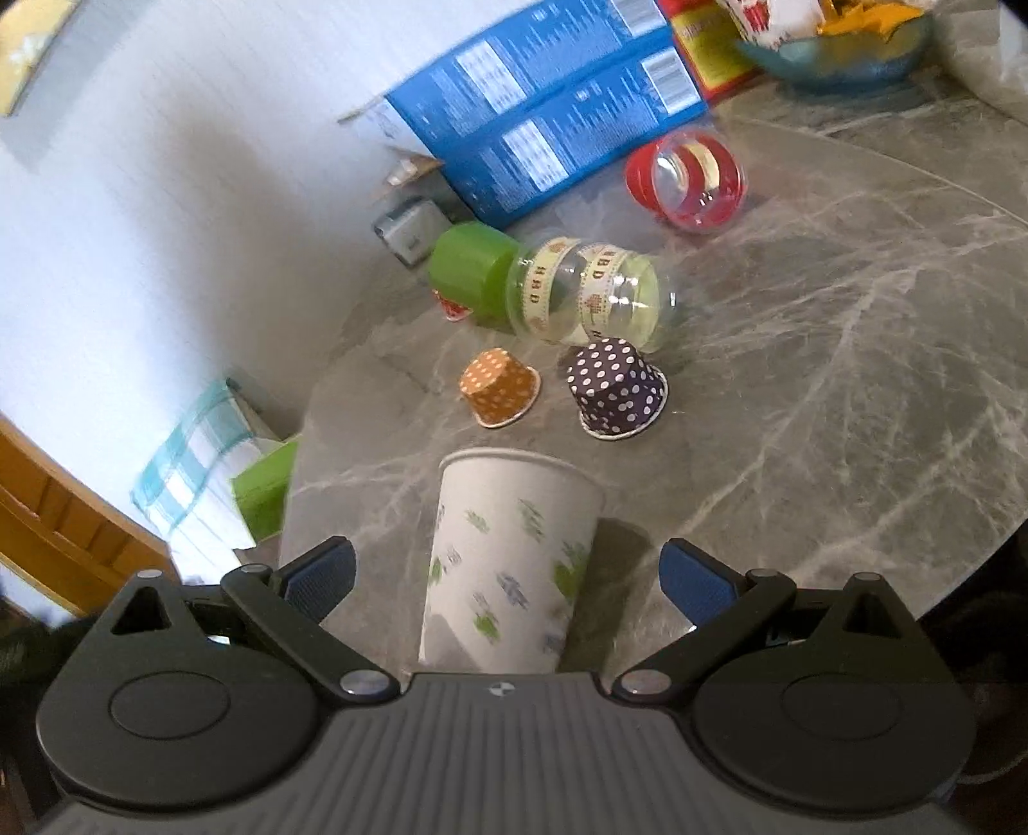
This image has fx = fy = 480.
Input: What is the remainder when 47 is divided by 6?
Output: The remainder is 5.
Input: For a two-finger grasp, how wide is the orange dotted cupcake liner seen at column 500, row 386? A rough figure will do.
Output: Probably around 49 millimetres.
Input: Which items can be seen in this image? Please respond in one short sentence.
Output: The image shows a paper cup, two dotted cupcake liners, clear plastic jars with green and red parts, blue boxes, a bowl and a checked cloth on or around a marbled surface.
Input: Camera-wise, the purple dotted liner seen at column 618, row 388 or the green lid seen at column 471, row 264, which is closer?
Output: That would be the purple dotted liner.
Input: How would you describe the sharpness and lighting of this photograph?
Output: The image is slightly soft and grainy, with fairly even indoor lighting and some glare on the tabletop.
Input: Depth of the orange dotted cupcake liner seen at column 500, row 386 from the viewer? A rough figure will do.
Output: Approximately 284 millimetres.
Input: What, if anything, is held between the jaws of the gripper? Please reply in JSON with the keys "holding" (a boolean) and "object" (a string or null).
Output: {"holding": false, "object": null}
